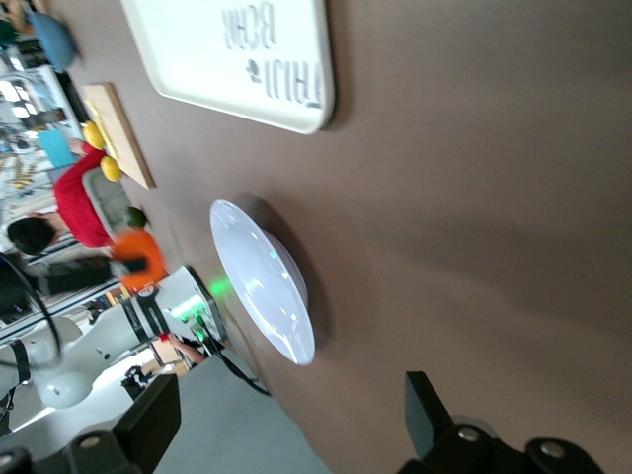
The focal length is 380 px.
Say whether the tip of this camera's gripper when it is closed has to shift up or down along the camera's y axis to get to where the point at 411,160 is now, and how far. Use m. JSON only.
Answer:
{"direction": "up", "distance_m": 0.105}

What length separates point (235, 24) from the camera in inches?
12.03

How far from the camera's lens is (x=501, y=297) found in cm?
21.4

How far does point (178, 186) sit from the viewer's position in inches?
27.99

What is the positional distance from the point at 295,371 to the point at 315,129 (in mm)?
461

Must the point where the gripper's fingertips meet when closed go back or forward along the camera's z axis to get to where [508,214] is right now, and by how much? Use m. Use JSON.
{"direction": "forward", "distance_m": 0.025}

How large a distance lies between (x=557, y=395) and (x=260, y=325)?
39.2 centimetres

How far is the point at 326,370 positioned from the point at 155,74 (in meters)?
0.45

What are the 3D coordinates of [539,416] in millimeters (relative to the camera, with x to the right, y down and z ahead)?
(134, 108, 230)

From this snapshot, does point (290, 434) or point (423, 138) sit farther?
point (290, 434)

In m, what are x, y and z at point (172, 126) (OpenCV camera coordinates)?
(-0.221, -0.169, 0.575)

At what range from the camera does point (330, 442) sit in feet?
2.12

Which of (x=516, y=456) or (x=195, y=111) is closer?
(x=516, y=456)

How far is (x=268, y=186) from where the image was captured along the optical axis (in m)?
0.40

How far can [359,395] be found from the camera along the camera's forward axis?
1.457 feet

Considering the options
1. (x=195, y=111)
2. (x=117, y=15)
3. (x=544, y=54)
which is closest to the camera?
(x=544, y=54)

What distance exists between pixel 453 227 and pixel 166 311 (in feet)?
2.77

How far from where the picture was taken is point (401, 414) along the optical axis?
379mm

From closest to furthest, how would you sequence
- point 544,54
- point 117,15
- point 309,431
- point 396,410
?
1. point 544,54
2. point 396,410
3. point 117,15
4. point 309,431

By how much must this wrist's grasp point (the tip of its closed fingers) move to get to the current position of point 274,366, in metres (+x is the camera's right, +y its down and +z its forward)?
(-0.074, 0.186, 0.567)

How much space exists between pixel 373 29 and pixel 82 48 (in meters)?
0.94

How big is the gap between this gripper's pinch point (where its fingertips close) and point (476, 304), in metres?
0.13

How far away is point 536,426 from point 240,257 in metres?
0.38

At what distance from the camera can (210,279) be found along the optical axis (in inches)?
33.61

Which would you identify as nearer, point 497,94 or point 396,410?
point 497,94

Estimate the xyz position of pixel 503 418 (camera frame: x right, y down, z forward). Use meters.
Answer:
(0.126, 0.122, 0.258)

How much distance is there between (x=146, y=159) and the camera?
838 mm
